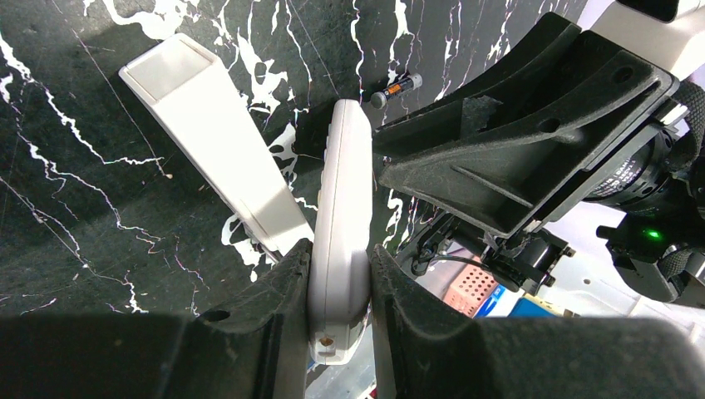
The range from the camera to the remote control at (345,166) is 15.0 centimetres.
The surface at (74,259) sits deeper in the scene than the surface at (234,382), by 8.6 centimetres.
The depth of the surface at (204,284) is 20.2 centimetres.
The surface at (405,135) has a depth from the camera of 20.5 centimetres.
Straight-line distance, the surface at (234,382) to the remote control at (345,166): 10.8 centimetres.
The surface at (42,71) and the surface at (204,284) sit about 13.1 centimetres from each other.
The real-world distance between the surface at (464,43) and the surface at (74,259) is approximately 28.1 centimetres.
